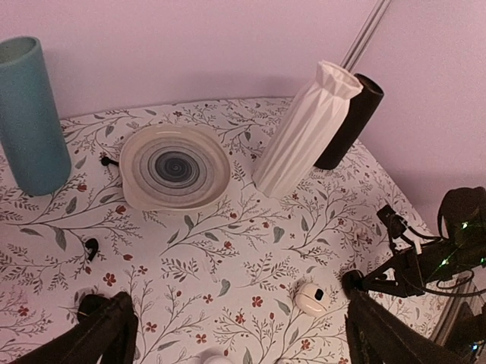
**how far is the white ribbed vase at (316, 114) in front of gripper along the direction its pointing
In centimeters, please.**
26.7 cm

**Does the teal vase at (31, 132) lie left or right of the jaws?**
Left

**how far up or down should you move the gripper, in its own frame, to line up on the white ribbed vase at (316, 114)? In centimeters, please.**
Up by 2.4 cm

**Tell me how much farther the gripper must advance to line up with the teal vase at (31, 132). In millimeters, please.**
169 mm

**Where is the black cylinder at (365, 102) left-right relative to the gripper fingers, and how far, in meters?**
Right by 0.230 m

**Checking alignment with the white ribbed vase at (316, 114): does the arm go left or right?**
Right

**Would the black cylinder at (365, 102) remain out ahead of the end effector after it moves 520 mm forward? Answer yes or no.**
No

